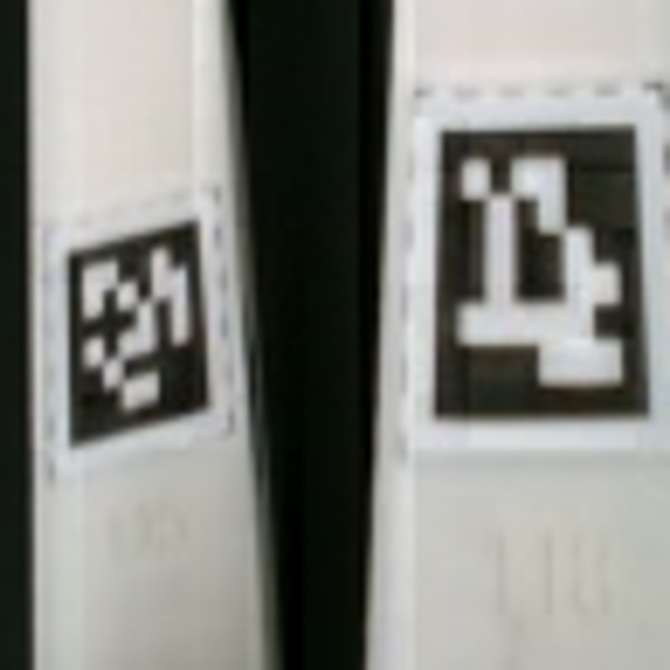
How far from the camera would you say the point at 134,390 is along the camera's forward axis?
0.164 metres

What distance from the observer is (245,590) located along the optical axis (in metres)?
0.152

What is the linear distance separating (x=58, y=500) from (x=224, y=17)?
5.5 centimetres

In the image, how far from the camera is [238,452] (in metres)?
0.159

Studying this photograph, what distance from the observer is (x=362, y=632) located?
0.181 metres

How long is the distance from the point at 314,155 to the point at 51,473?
0.069 meters

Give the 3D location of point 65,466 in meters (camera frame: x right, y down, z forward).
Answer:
(-0.038, 0.011, 0.161)

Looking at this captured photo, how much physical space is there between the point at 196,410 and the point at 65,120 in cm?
3.7

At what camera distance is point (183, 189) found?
0.570 ft

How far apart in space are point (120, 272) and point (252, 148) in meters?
0.049

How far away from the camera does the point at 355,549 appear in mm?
186

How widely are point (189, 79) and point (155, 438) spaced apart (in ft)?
0.121

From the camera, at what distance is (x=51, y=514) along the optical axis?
158 millimetres

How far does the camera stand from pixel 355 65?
218 millimetres

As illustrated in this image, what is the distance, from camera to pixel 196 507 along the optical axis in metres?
0.157

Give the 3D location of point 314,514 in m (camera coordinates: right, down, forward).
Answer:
(-0.004, 0.017, 0.189)

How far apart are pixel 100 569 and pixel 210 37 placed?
0.178 ft

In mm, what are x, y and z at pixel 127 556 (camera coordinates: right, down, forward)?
(-28, 17, 155)
